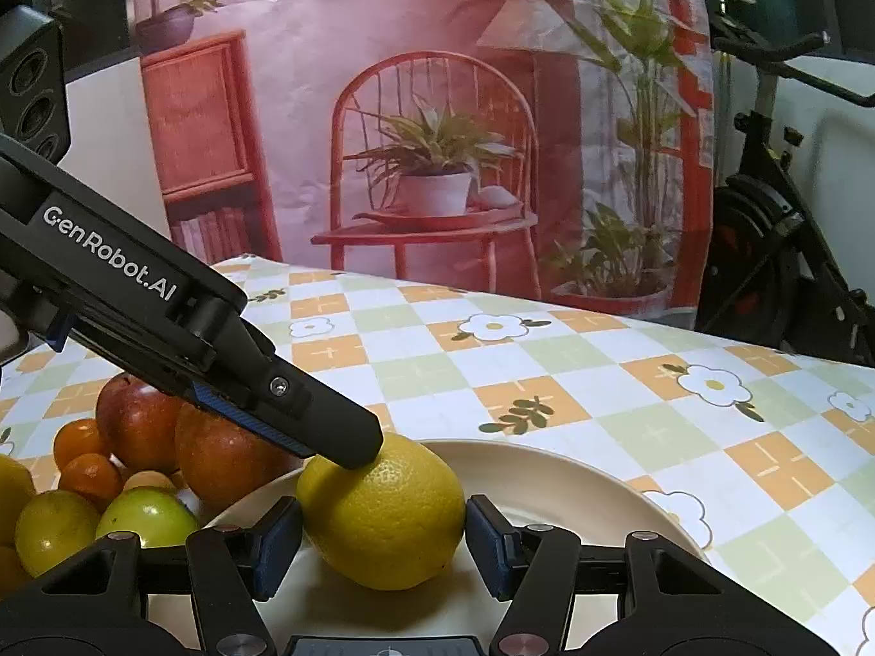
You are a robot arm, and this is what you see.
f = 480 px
In this photo, the way the lemon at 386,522 must go, left or right, to reach the beige plate at 532,484 is right.
toward the lemon, the camera-relative depth direction for the beige plate at 532,484: closer
